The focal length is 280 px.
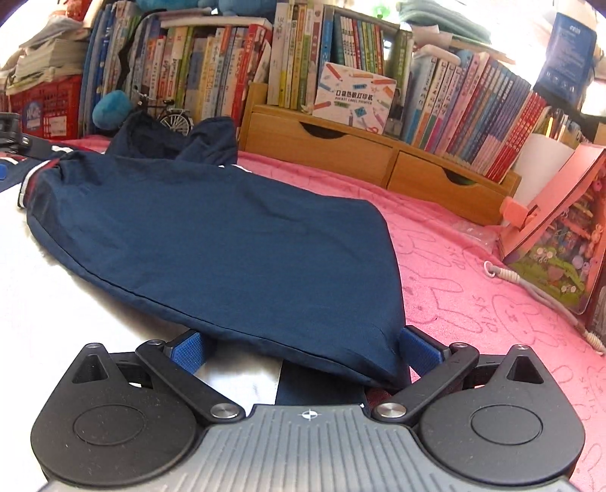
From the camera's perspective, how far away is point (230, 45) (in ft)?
1.197

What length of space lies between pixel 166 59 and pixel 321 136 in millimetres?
331

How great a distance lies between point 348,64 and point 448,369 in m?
0.500

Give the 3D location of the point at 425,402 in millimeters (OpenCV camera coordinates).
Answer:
(29, 35, 61)

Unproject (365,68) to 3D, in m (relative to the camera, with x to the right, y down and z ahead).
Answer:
(0.097, -0.335, 0.405)

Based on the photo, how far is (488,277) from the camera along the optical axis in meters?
0.303

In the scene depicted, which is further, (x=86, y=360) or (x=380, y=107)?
(x=380, y=107)

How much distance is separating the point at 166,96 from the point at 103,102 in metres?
0.123

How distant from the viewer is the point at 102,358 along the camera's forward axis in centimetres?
7.0

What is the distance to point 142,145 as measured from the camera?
0.320 m

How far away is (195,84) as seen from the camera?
41.2cm

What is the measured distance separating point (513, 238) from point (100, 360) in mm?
464

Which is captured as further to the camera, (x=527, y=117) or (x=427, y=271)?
(x=527, y=117)

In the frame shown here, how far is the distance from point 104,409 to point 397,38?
565 mm

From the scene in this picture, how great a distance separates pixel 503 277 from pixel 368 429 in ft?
1.145

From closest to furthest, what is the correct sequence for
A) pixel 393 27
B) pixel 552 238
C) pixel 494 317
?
1. pixel 494 317
2. pixel 552 238
3. pixel 393 27

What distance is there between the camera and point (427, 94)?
38.1cm

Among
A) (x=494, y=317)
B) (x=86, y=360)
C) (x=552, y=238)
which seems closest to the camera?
(x=86, y=360)

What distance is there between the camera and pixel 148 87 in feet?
1.283

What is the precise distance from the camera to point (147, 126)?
0.324 metres

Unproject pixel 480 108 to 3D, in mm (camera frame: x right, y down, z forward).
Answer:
(303, -272, 385)

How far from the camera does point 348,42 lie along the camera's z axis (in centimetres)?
38.2
